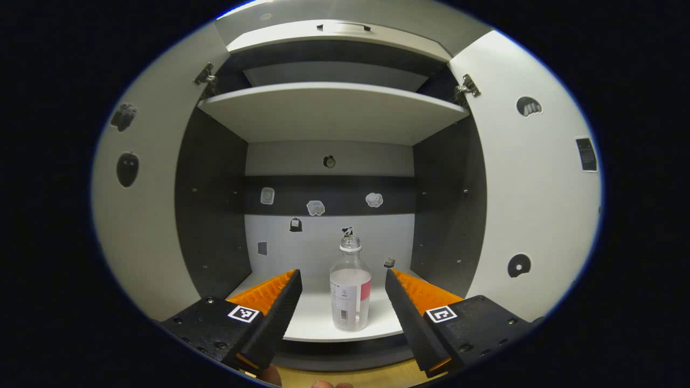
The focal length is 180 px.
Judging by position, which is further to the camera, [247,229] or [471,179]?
[247,229]

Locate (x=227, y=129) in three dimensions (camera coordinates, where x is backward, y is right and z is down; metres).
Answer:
(-0.300, -0.266, -0.172)

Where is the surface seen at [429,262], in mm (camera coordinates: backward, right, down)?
(-385, 226, 199)

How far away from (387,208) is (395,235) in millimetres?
91

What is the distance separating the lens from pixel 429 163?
1.306 feet

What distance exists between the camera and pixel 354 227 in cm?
45.0

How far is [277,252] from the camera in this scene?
0.430 m

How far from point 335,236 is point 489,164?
39.7 cm

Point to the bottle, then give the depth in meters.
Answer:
(350, 288), 0.200 meters

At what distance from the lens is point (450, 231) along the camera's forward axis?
1.035 feet

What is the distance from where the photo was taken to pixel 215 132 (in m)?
0.256

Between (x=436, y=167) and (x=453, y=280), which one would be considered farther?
(x=436, y=167)

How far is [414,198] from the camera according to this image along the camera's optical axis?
1.527 ft

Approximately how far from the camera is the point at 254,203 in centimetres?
42.4

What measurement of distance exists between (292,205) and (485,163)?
17.30 inches

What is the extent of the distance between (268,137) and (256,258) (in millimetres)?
385

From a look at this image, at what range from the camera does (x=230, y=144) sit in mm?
326

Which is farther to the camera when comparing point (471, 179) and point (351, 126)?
point (351, 126)
